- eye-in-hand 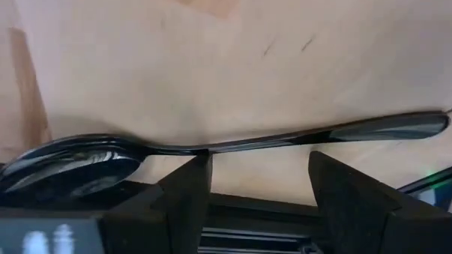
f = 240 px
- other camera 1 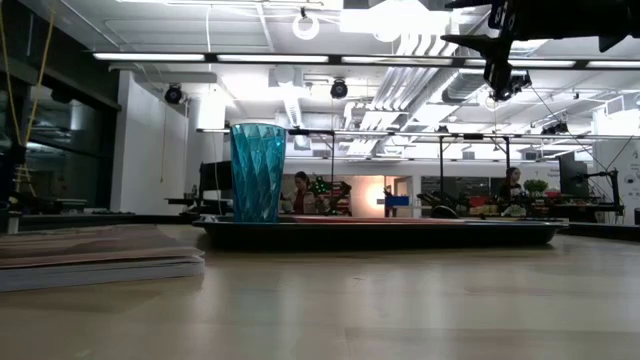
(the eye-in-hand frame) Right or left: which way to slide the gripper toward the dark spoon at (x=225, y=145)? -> left
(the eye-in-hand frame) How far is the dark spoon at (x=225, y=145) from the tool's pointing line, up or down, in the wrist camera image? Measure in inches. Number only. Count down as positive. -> -0.5
